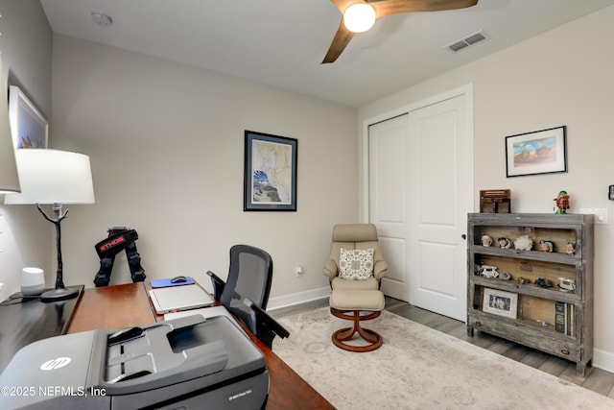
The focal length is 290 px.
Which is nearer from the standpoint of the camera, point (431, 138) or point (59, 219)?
point (59, 219)

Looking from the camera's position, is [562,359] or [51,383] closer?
[51,383]

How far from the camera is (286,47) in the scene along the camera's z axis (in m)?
2.74

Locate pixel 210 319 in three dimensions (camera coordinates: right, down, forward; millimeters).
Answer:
(-289, 343, 873)

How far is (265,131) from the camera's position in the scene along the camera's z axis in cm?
352

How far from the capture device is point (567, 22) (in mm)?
2381

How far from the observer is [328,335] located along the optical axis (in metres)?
2.74

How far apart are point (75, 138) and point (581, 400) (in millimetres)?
4189

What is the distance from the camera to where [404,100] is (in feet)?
12.1

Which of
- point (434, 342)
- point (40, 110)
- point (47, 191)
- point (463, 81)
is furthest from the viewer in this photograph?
point (463, 81)

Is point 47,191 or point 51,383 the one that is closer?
point 51,383

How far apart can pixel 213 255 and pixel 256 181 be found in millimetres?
972

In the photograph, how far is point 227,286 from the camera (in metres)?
1.75

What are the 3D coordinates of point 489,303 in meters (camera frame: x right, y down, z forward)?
(1.69, 0.92, 2.69)

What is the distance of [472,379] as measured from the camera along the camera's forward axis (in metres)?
2.04

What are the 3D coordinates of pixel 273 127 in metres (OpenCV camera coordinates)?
(-0.41, -0.96, 3.58)

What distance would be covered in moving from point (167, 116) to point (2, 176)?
8.36ft

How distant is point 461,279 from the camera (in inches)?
122

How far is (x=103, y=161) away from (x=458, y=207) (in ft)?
11.6

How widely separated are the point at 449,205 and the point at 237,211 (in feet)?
7.82

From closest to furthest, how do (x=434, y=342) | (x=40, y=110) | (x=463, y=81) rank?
(x=40, y=110) < (x=434, y=342) < (x=463, y=81)

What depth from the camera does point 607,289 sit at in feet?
7.26

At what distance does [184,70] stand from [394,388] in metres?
3.37
